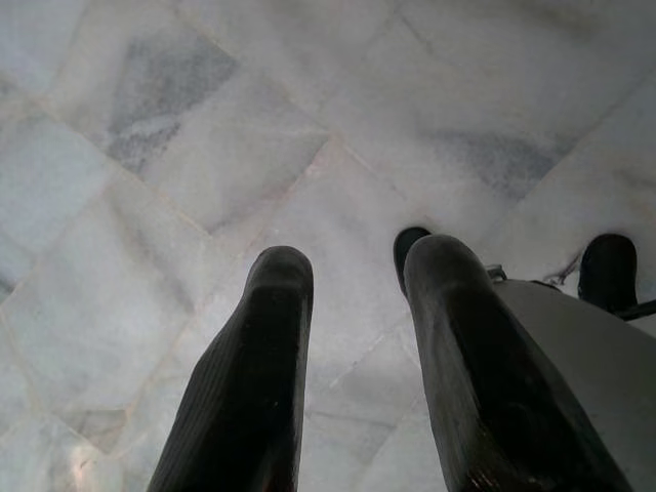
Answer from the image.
[request] need distance the marble floor at (205,155) to the point at (76,241)
[reply] 279 millimeters.
[request] Please determine how far apart the point at (269,198) and the point at (28,306) are.
[reply] 488 millimeters.
[request] Tell me the distance between the camera and the marble floor at (205,155).
[reply] 664 millimeters.
[request] Give me the depth of the point at (345,264).
[reply] 653 millimeters.
[request] Find the real distance, not the image one, between the point at (390,134) and the point at (285,103).
[reply] 167 millimeters.
[request] Length of the straight line joining the point at (345,264) and the point at (145,149)?
[reply] 378 millimeters.
